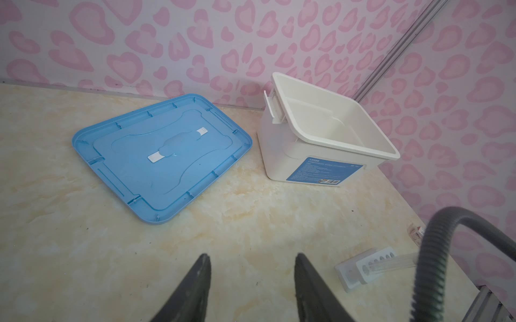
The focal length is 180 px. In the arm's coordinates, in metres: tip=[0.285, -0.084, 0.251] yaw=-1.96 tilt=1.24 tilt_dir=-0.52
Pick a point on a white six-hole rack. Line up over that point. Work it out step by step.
White six-hole rack: pixel (362, 268)
Going straight down, the gripper lands at: (187, 314)
Offset right in the picture: about 0.321 m
Offset up in the picture: about 0.072 m
Picture right, in the arm's axes = (cos(yaw), sin(yaw)) = (cos(-1.96), sin(-1.96)) = (-0.379, -0.925)
Picture up, in the arm's axes = (-sin(yaw), cos(yaw)) = (0.925, -0.379)
Move = offset right * picture right + offset up * picture up = 0.321 * (-0.379, -0.925) + 0.072 * (0.925, -0.379) = (-0.055, -0.324) m
Target = tip + move = (0.285, -0.084) + (-0.055, -0.324) = (0.230, -0.408) m
Distance to move = sqrt((-0.055)^2 + (-0.324)^2) = 0.329 m
Already lined up (within 0.02 m)? 0.329 >= 0.02, so no
